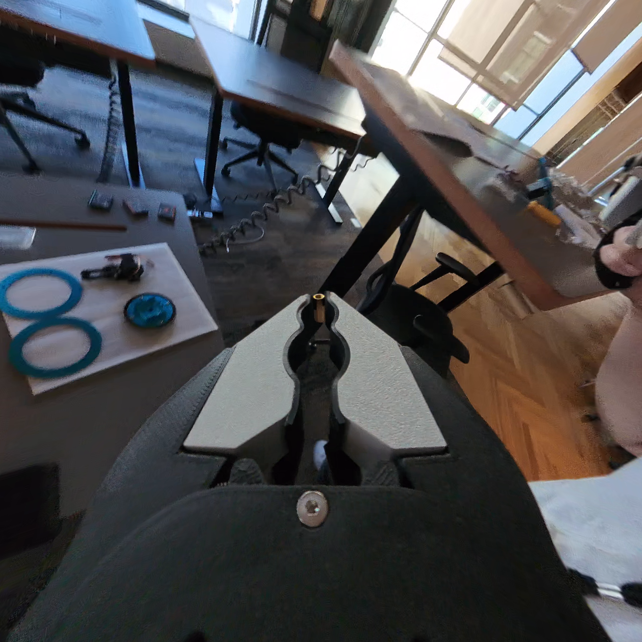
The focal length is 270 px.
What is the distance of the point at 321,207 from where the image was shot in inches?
95.61

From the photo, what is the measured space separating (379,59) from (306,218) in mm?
2877

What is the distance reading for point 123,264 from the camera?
57.4 centimetres

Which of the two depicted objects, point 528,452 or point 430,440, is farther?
point 528,452

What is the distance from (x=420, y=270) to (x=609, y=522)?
2.464m

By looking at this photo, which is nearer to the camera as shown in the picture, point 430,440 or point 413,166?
point 430,440

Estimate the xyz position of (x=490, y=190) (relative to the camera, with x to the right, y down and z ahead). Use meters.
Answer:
(0.311, -0.238, 0.493)

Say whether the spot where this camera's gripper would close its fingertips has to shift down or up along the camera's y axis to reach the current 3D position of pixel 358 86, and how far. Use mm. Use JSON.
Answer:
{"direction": "up", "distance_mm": 499}

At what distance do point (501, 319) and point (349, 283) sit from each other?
259.0 cm

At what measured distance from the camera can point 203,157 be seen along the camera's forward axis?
82.01 inches

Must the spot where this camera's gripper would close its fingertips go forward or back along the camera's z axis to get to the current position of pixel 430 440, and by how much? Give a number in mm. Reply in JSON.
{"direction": "back", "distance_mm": 87}

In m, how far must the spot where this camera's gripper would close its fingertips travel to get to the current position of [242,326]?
1.369

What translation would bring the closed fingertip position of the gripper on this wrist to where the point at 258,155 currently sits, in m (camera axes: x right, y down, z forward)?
(-0.487, -1.281, 1.953)

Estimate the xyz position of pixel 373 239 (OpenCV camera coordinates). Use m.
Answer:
(0.138, -0.216, 0.712)

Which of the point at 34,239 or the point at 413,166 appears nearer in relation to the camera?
the point at 413,166

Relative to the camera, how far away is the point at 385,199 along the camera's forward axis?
2.135 feet

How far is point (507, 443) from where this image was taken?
6.032 feet

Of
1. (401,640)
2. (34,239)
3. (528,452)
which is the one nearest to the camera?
(401,640)

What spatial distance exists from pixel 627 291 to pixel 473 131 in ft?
2.403

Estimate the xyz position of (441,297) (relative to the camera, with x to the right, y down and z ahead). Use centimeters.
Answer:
(111.5, -21.4, 248.5)

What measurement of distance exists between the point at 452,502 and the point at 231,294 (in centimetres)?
158.5

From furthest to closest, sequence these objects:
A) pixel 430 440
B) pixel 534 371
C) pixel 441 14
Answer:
pixel 441 14 > pixel 534 371 > pixel 430 440

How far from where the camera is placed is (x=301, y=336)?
4.14 inches

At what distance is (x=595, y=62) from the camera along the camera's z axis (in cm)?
449.1

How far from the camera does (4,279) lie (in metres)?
0.500

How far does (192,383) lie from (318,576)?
0.195 ft

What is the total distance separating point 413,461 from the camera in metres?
0.062
